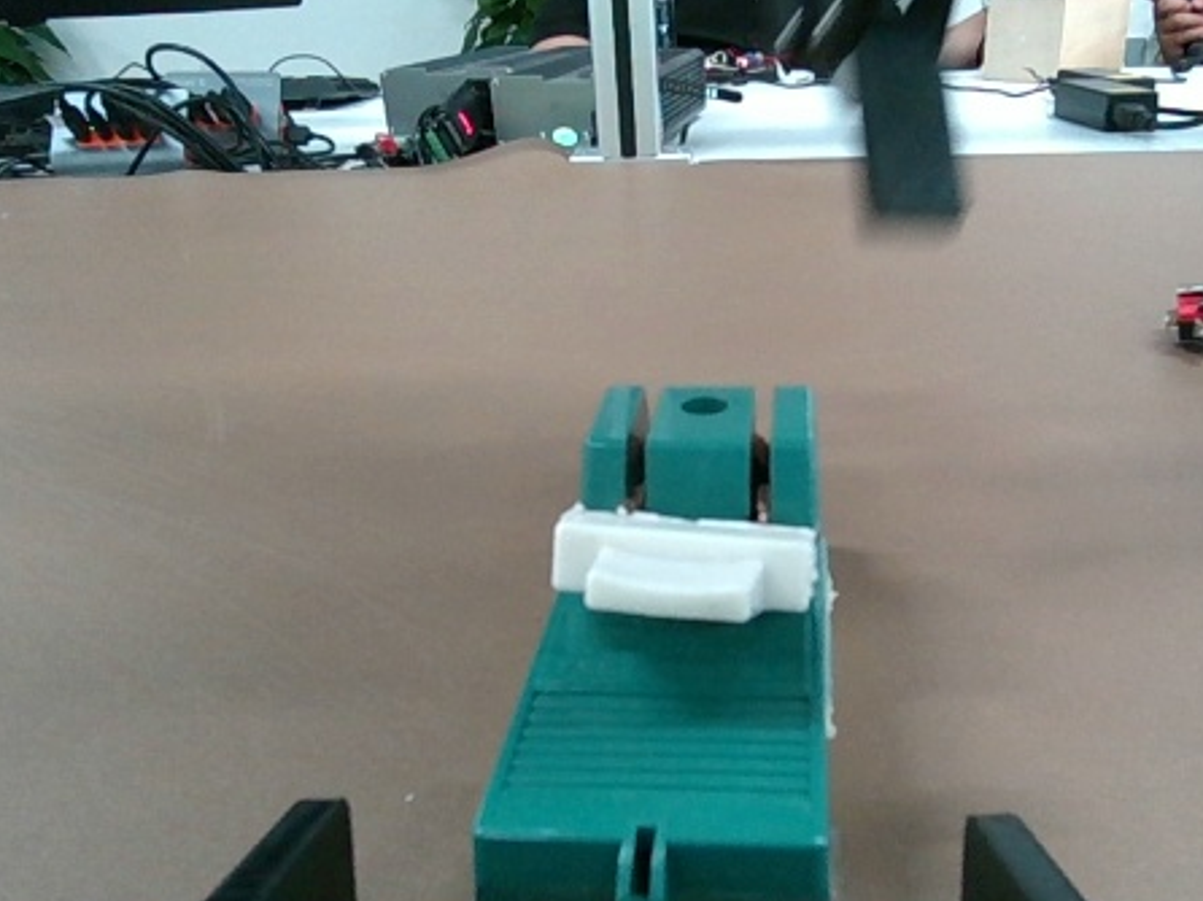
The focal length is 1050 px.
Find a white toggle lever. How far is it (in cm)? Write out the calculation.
Pixel: (683, 567)
Edges: (554, 557), (815, 578)
Span in pixels = sqrt((815 - 554)^2 + (578 - 557)^2) = 262 px
Actual span: about 4.1 cm
Distance = focal length * actual span / span in pixels = 1050 * 4.1 / 262 = 16.4 cm
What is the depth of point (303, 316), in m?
0.410
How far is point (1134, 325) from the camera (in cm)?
37.8
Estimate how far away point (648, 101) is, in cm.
65.9
